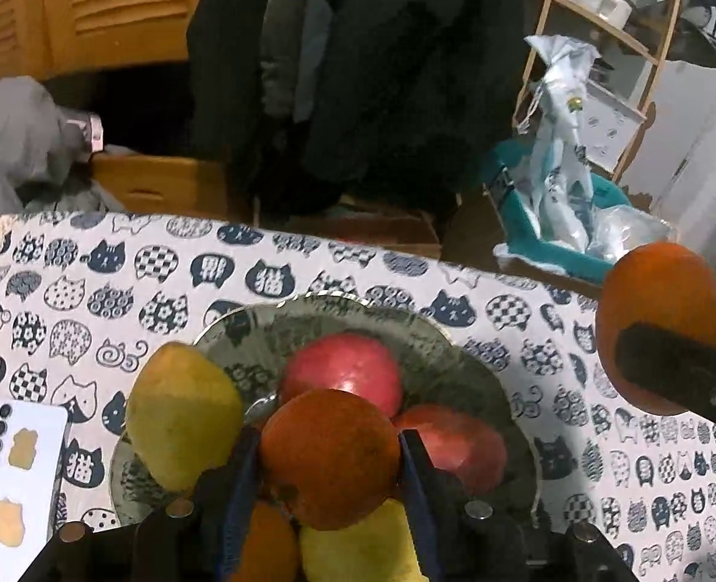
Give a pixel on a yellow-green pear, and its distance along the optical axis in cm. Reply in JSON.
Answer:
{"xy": [180, 414], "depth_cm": 15.2}

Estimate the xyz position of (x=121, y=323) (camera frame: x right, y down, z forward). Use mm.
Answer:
(-183, 21, 250)

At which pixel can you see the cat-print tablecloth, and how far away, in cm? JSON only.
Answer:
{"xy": [232, 271], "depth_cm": 28.7}

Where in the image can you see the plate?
(506,393)

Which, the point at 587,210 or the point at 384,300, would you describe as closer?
the point at 384,300

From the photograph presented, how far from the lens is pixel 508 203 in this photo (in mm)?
507

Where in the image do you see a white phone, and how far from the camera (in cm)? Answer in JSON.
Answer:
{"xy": [18, 485], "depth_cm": 14.6}

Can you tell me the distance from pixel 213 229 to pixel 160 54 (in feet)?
1.390

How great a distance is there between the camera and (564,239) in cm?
52.0

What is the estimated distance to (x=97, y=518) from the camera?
6.41 inches

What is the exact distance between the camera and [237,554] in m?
0.068

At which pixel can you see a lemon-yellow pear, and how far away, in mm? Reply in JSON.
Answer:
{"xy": [366, 564], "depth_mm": 136}

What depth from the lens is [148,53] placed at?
460 mm

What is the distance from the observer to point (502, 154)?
0.562 meters

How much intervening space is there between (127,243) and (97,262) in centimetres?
3.3

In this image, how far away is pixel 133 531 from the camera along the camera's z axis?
0.062 m

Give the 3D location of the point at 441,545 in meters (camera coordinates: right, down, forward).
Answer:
(0.019, 0.053, 0.065)

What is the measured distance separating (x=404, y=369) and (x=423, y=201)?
1.775 ft

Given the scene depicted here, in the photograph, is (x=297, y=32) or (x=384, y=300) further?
(x=297, y=32)

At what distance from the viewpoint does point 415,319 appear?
9.74 inches

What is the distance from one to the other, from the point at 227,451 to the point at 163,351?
6.2cm
